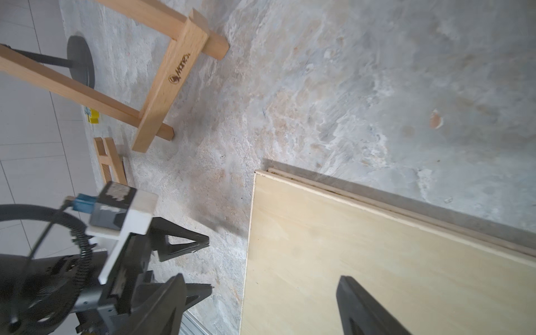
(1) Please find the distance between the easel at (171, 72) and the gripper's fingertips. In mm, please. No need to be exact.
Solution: Roughly 205 millimetres.
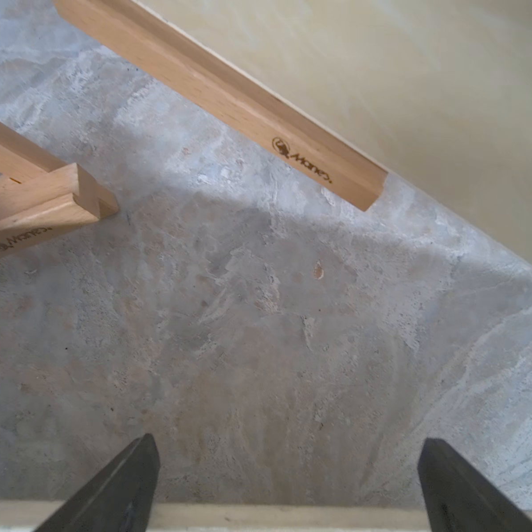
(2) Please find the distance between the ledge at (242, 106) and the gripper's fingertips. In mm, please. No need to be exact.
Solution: Roughly 150 millimetres.
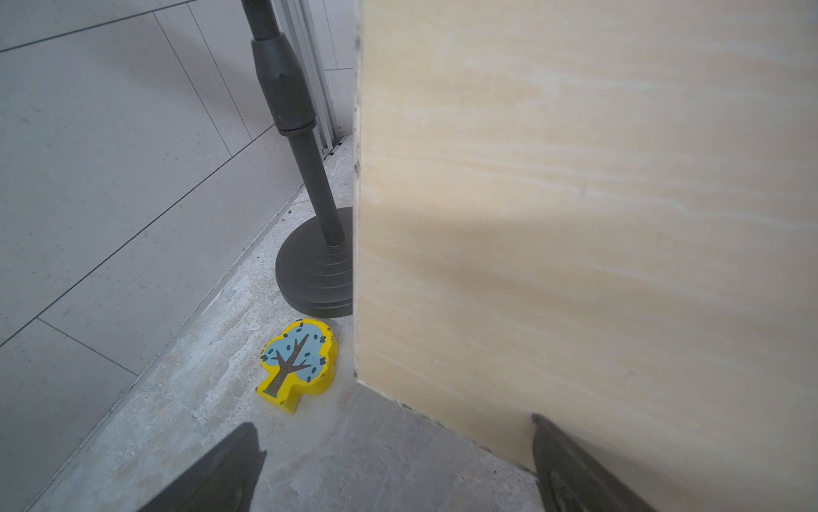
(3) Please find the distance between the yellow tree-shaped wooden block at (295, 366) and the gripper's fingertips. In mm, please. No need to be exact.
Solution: Roughly 126 millimetres.
